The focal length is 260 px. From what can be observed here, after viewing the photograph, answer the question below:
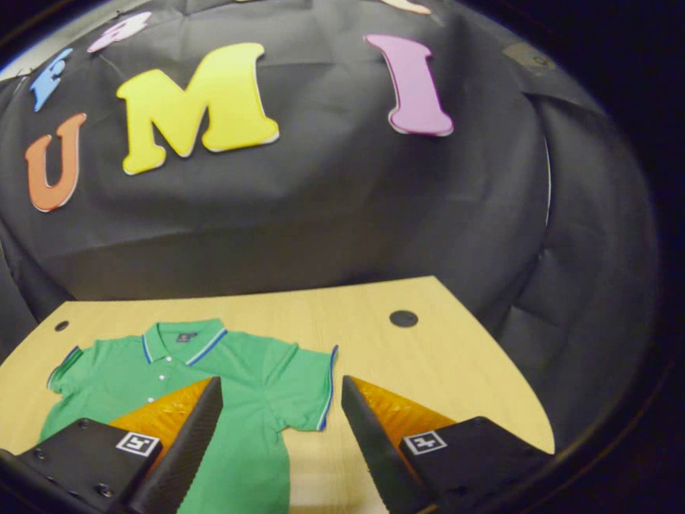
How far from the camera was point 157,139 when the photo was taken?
0.348 meters

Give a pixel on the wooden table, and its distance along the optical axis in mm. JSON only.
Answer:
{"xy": [444, 376], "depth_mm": 312}

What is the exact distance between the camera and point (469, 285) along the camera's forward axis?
62.3 cm

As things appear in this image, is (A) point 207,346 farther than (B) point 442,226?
No

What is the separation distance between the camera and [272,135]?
0.398m

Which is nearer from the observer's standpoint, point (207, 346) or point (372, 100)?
point (207, 346)

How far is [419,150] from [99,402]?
2.487ft

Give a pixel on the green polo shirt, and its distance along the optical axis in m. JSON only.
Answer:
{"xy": [243, 413], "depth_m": 0.236}

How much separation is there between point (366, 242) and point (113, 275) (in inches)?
24.41

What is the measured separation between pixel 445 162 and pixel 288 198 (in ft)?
1.134

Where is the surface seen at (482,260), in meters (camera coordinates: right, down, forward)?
(0.379, 0.005, 0.593)

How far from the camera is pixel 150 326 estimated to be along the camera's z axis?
387mm

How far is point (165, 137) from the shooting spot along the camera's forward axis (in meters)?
0.350

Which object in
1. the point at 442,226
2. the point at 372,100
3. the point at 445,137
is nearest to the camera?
the point at 372,100

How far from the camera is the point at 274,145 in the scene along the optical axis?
0.406m

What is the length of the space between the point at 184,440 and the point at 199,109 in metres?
0.541

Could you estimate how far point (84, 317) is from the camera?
365 millimetres

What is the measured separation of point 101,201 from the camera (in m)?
0.355

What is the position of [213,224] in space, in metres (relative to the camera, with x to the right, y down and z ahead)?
(-0.246, -0.075, 0.439)
